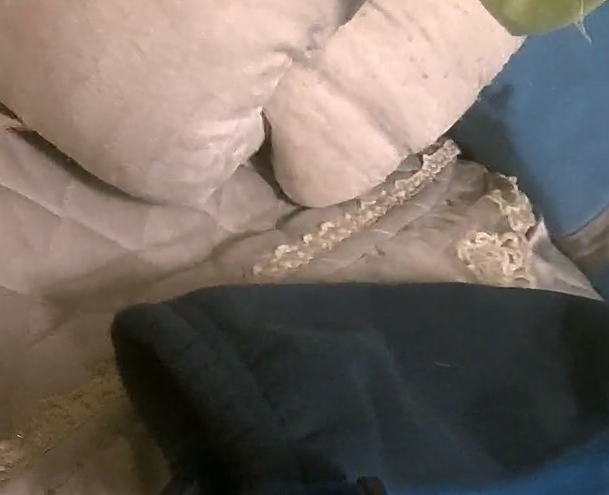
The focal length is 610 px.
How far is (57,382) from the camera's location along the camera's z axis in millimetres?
207

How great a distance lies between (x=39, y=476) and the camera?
17.6 centimetres

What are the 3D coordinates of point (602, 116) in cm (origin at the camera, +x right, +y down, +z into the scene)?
(23.5, -11.3, 43.4)

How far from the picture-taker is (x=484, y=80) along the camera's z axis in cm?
39.0

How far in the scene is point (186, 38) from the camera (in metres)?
0.20

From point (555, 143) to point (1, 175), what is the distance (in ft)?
1.31

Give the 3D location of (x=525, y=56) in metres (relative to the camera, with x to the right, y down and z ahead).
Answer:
(0.173, -0.157, 0.442)

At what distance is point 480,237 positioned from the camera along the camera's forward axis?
0.41 m

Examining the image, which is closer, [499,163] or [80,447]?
[80,447]

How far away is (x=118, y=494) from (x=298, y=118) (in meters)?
0.21

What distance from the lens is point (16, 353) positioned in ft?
0.67

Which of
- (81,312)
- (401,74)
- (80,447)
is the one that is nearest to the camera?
(80,447)

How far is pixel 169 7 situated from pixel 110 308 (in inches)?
5.06

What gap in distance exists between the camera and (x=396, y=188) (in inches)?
16.41

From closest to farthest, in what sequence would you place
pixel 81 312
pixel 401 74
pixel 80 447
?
pixel 80 447 < pixel 81 312 < pixel 401 74

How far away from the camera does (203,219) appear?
32.2 centimetres

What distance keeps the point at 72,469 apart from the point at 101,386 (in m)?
0.04

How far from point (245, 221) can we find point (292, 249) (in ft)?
0.12

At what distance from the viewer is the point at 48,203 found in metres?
0.25

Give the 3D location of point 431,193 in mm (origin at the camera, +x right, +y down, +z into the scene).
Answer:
(92, -41, 436)

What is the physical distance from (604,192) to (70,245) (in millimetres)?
403

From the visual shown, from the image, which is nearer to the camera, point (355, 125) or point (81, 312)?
point (81, 312)
